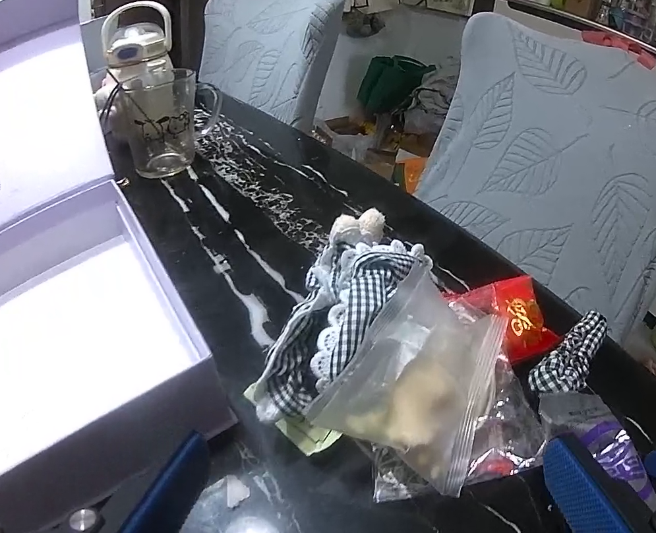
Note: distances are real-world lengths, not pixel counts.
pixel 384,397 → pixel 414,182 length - 134.9 cm
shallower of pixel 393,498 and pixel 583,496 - pixel 583,496
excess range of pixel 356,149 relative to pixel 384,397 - 165.3 cm
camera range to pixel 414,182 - 143.5 cm
